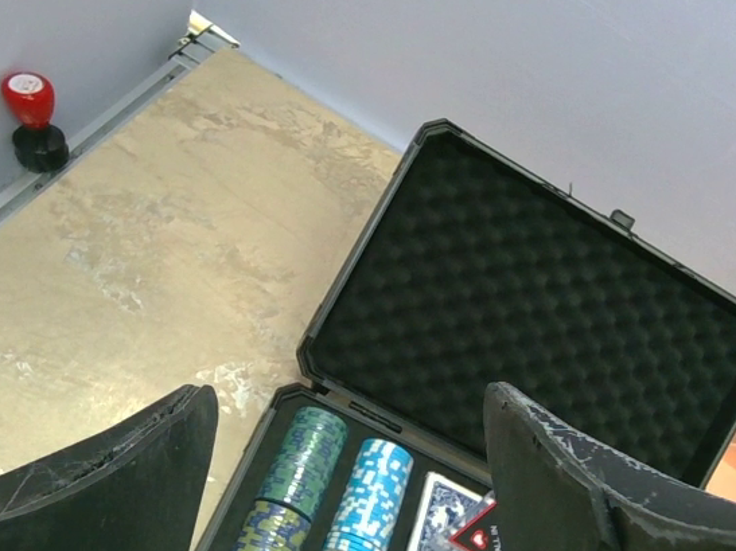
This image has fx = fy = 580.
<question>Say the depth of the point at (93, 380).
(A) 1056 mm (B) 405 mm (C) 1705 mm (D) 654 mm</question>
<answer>B</answer>
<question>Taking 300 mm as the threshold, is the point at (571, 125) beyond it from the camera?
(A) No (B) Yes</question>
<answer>B</answer>
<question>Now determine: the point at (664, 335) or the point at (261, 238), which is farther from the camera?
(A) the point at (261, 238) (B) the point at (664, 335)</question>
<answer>A</answer>
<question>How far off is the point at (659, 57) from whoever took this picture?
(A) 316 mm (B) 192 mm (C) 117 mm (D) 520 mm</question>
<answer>D</answer>
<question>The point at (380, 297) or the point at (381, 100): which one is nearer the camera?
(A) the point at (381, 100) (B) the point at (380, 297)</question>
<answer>B</answer>
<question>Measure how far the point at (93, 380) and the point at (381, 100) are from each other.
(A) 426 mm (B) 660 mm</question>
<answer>A</answer>
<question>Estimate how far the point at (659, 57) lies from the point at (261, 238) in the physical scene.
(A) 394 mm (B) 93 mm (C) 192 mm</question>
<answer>A</answer>
